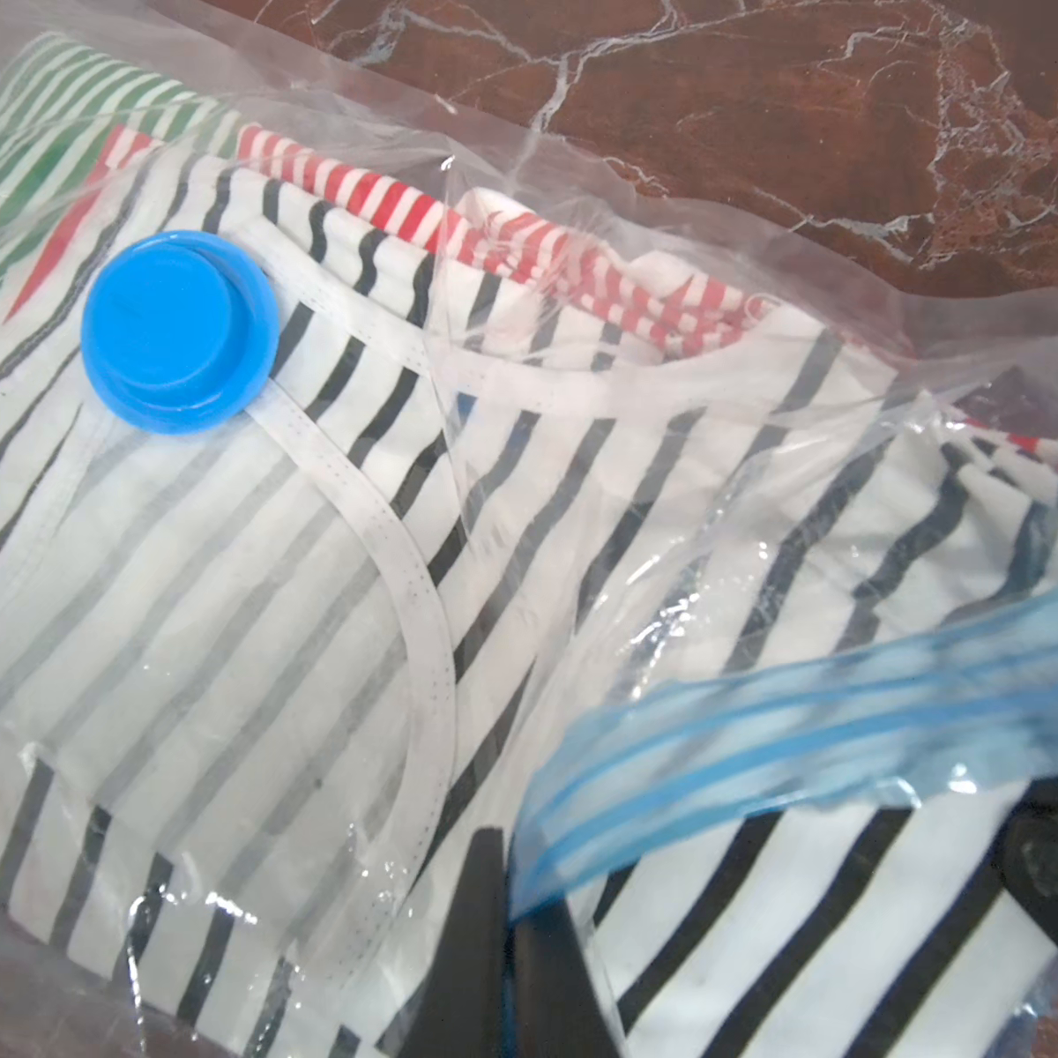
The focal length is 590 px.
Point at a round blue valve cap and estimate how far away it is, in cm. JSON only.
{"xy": [182, 314], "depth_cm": 14.9}
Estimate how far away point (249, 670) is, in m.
0.162
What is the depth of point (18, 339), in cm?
17.6
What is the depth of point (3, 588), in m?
0.162
